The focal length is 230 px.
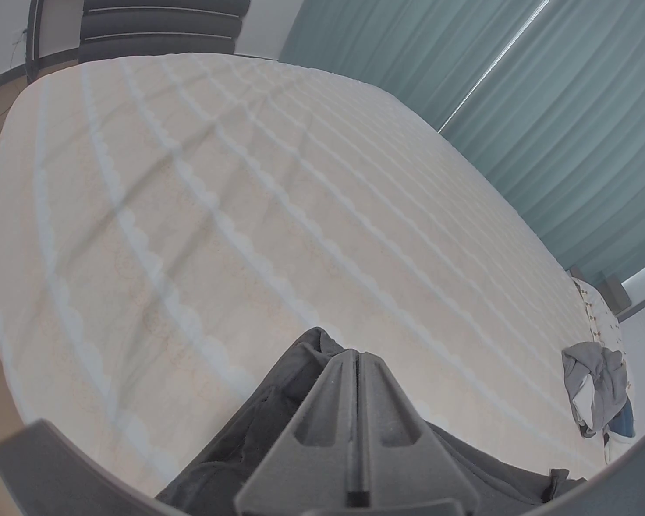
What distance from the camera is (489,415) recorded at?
0.199 m

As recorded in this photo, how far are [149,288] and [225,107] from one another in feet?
0.977

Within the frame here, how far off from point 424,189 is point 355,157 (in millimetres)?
177

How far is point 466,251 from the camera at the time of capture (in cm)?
37.7

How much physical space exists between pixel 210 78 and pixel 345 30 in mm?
1664

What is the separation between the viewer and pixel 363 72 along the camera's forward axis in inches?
52.39

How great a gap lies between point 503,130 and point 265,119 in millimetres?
1441

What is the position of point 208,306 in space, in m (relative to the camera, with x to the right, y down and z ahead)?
(-0.088, 0.038, 0.167)

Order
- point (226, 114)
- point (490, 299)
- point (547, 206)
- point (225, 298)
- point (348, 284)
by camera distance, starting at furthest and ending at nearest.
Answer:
point (547, 206)
point (490, 299)
point (226, 114)
point (348, 284)
point (225, 298)

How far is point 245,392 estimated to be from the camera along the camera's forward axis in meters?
0.145

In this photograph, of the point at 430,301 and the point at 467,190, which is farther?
the point at 467,190

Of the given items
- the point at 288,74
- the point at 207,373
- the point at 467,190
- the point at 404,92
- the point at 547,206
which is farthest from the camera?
the point at 404,92

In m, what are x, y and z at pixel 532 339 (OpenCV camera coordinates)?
(0.403, 0.171, 0.320)

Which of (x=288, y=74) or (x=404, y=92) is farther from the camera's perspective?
(x=404, y=92)

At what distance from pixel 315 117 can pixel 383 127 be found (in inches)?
10.64

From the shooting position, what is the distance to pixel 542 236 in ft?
3.558

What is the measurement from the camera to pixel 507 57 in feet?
2.414

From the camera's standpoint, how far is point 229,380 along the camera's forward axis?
14.6 cm

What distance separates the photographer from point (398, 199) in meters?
0.367

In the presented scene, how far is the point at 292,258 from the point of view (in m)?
0.222

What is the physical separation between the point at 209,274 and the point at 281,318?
0.069m

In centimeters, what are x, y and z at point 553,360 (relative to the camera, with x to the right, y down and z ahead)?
(48.3, 23.7, 31.5)
